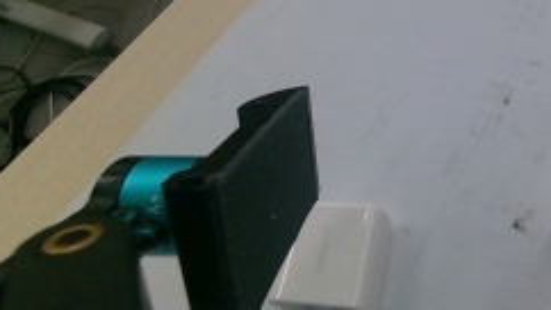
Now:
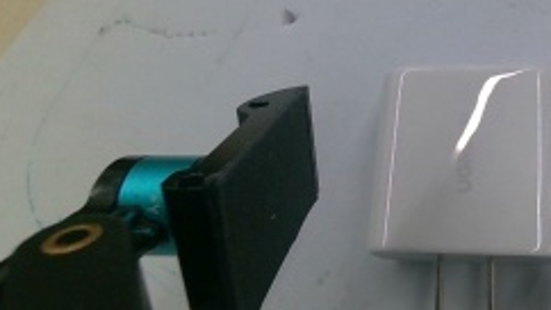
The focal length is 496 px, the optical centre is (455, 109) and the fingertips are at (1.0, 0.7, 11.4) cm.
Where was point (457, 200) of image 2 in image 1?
[314, 275]
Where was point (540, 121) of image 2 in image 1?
[366, 236]
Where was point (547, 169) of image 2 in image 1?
[365, 262]
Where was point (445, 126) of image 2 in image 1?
[317, 234]
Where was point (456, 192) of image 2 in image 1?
[314, 272]
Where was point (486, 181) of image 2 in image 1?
[331, 266]
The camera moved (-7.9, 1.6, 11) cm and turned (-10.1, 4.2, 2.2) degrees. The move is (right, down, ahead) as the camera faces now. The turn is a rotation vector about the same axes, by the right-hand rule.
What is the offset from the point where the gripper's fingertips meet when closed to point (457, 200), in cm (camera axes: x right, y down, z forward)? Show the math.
Match in image 1: (314, 275)
Lens distortion: small
With the camera's turn undone = (314, 275) rotated by (10.1, -4.2, -2.2) degrees = (286, 191)
Parallax in x = 286 − 457 = -171 px
Pixels from centre = 286 − 455 = -169 px
Depth = (focal length × move right − pixels from centre × move ahead) / parallax = (496 × (-7.9) − (-169) × 11) / (-171) = (-3918.4 − (-1859)) / (-171) = -2059.4 / (-171) = 12.0 cm
Right of the camera = (x − centre x) × depth / focal length = (457 − 455) × 12.0 / 496 = 0.0 cm
Down from the camera = (y − centre y) × depth / focal length = (200 − 109) × 12.0 / 496 = 2.2 cm
Offset = (right, down, depth) − fingertips = (0.0, 2.2, 12.0) − (1.0, 0.7, 11.4) = (-1.0, 1.5, 0.6) cm
Would closing now pinch that exact spot? maybe
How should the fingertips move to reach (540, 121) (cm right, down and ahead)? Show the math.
Match in image 1: (366, 236)
Lens distortion: small
With the camera's turn undone = (366, 236) rotated by (10.1, -4.2, -2.2) degrees = (334, 151)
Parallax in x = 334 − 540 = -206 px
Pixels from centre = 334 − 455 = -121 px
Depth = (focal length × move right − pixels from centre × move ahead) / parallax = (496 × (-7.9) − (-121) × 11) / (-206) = (-3918.4 − (-1331)) / (-206) = -2587.4 / (-206) = 12.6 cm
Right of the camera = (x − centre x) × depth / focal length = (540 − 455) × 12.6 / 496 = 2.2 cm
Down from the camera = (y − centre y) × depth / focal length = (121 − 109) × 12.6 / 496 = 0.3 cm
Offset = (right, down, depth) − fingertips = (2.2, 0.3, 12.6) − (1.0, 0.7, 11.4) = (1.2, -0.4, 1.2) cm
Would closing now pinch that exact spot? maybe
